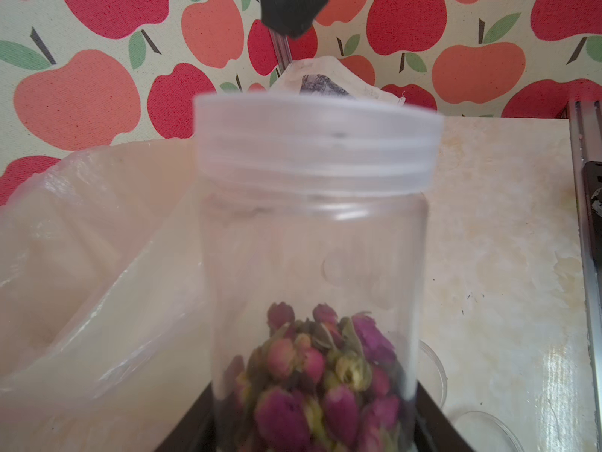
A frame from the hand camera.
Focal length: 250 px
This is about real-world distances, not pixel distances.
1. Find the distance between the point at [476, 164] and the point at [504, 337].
About 31.8 cm apart.
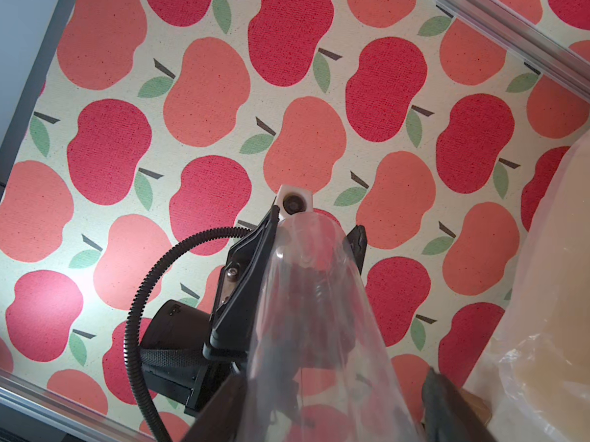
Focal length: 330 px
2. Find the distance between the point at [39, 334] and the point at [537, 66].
About 110.0 cm apart.
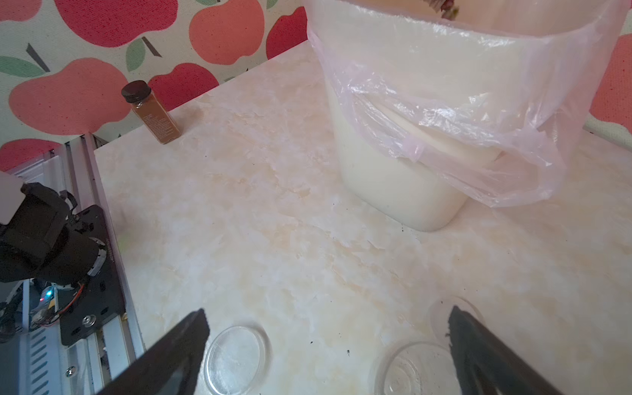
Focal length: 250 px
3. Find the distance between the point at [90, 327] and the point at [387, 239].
About 40.1 cm apart.
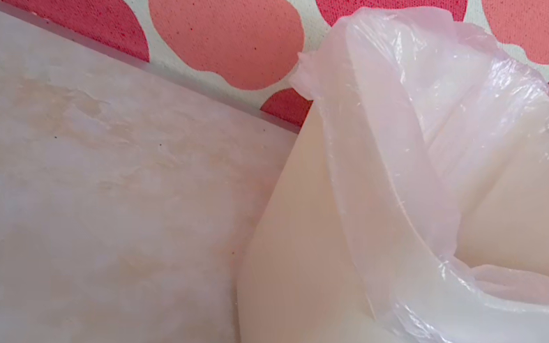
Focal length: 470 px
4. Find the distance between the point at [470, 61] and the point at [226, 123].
About 32.8 cm apart.
